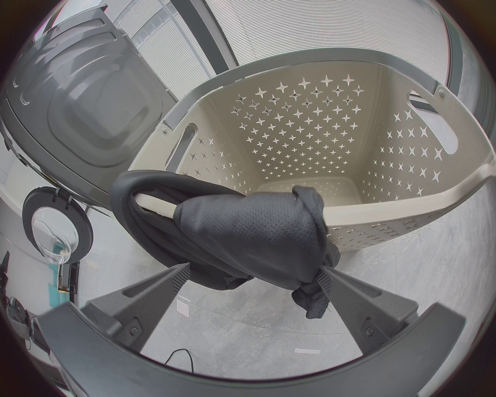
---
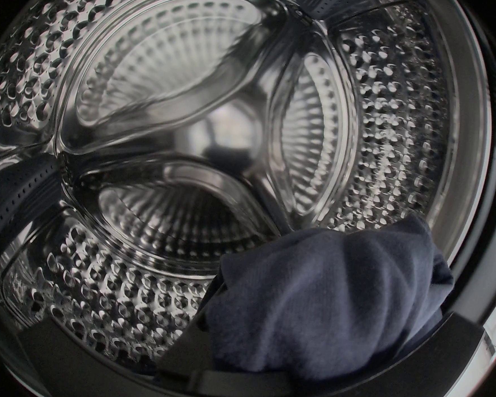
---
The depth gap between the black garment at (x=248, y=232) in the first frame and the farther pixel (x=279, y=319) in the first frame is 7.6in.
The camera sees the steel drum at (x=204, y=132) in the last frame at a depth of 6.0in.
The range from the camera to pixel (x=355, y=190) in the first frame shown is 12.9in.
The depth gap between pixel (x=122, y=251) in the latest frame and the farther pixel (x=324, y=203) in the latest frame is 4.0in.
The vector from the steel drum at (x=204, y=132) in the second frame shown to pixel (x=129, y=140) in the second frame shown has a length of 3.6in.
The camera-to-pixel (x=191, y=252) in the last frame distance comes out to 9.5in.
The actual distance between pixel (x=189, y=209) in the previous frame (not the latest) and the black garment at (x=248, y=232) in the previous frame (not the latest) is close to 1.7in.
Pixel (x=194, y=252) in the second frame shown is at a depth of 9.6in.
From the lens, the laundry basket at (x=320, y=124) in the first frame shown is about 9.4in away.
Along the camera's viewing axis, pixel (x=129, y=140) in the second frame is 5.3in out.
